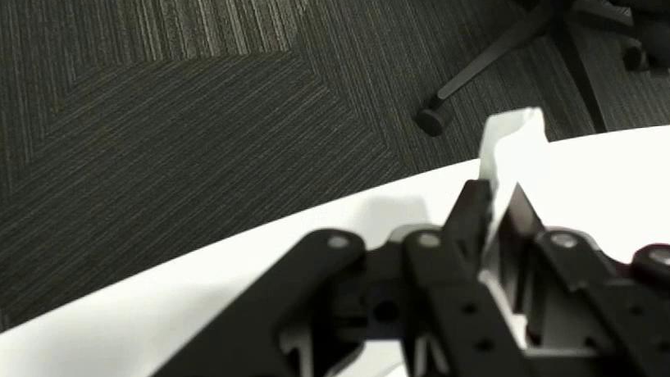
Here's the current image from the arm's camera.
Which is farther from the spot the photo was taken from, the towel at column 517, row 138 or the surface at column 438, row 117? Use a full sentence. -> Of the towel at column 517, row 138 and the surface at column 438, row 117, the camera is farther from the surface at column 438, row 117.
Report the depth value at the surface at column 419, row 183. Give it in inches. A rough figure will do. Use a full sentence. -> In camera coordinates, the surface at column 419, row 183 has a depth of 10 in.
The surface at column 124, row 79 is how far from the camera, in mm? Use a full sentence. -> From where the picture was taken, the surface at column 124, row 79 is about 1033 mm away.
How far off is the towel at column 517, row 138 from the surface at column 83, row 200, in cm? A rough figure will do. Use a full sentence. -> In the real scene, the surface at column 83, row 200 and the towel at column 517, row 138 are separated by 89 cm, point to point.
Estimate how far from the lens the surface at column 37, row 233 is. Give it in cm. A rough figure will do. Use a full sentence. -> The camera is separated from the surface at column 37, row 233 by 91 cm.
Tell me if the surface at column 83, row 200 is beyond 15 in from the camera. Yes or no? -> Yes.
